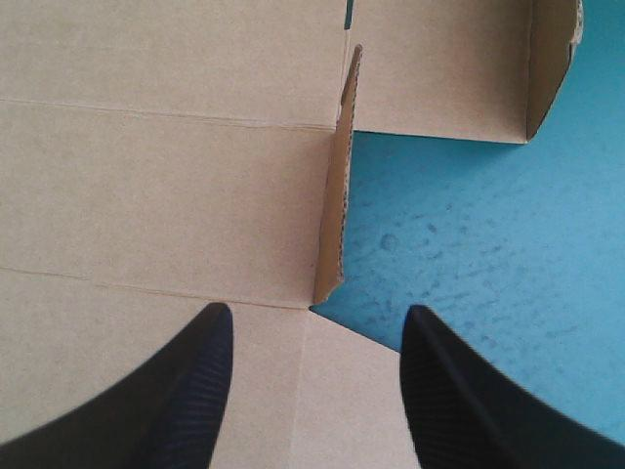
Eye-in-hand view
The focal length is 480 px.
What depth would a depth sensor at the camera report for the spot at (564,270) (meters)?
0.243
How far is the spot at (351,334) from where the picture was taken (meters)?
0.245
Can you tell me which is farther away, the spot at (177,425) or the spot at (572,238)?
spot at (572,238)
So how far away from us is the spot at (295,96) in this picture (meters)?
0.272
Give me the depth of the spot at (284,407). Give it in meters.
0.240
